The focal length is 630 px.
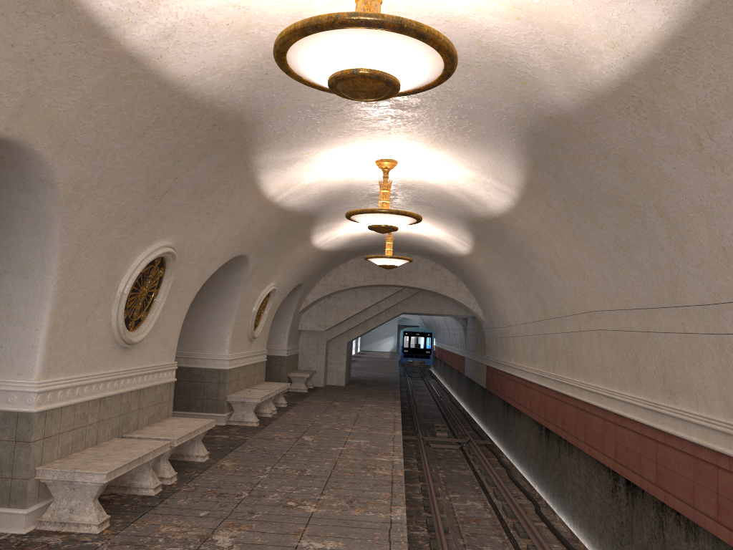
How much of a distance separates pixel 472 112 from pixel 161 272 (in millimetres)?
3869

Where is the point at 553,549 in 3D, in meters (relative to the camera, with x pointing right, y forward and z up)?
(2.52, 8.56, -3.70)

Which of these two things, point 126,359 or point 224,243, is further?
point 224,243

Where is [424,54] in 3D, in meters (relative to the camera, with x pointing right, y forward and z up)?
(0.30, 3.27, 1.13)

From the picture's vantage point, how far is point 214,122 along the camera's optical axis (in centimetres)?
563

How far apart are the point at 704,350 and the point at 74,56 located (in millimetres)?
5161

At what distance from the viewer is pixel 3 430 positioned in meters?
5.25

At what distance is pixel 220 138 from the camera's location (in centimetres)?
600

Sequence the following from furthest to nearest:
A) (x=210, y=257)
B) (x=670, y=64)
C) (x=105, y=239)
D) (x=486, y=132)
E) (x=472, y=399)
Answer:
(x=472, y=399), (x=210, y=257), (x=486, y=132), (x=105, y=239), (x=670, y=64)

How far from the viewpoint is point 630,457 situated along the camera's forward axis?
6.99 meters

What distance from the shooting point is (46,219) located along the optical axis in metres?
4.89

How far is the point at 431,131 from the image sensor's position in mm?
6892

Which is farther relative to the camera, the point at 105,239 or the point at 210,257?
the point at 210,257

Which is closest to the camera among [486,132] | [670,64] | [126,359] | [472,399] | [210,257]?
[670,64]

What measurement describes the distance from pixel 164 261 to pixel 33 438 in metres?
2.51

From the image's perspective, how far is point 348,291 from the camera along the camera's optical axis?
737 inches

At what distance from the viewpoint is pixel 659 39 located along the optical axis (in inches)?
142

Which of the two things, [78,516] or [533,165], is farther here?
[533,165]

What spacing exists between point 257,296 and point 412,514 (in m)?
4.98

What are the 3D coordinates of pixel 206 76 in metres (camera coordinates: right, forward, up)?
(-1.22, 4.84, 1.51)

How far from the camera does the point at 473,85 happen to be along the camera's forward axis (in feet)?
17.8

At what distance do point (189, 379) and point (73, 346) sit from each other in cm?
560

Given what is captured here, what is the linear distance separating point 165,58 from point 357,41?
6.03ft
